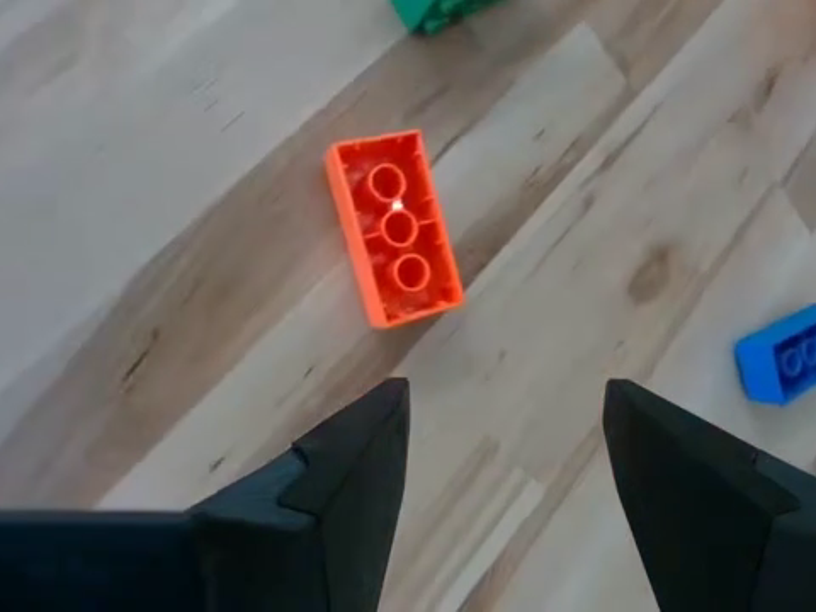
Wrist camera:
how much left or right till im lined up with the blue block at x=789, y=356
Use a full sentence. The horizontal offset in the image from the tool tip to the blue block at x=789, y=356 is 15.2 cm right.
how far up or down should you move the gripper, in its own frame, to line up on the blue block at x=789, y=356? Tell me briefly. The gripper should go 6.0 cm down.
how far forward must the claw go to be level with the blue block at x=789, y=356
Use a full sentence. Along the tool axis, the blue block at x=789, y=356 sits beyond the tool tip by 15.5 cm.
